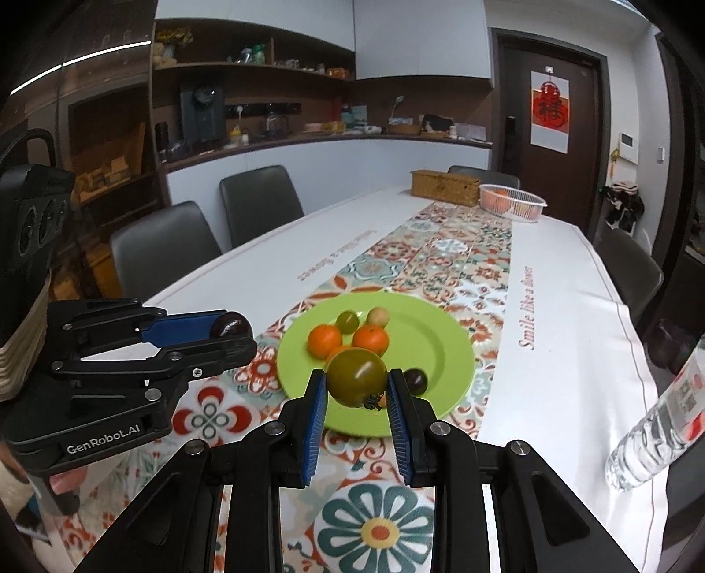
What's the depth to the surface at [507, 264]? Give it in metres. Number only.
0.502
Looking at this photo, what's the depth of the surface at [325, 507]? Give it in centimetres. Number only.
17.1
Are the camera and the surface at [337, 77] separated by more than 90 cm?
Yes
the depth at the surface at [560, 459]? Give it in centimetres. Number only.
17.6
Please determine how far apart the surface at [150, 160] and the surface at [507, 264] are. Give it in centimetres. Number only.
125.5
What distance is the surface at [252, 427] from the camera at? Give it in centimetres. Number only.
23.4
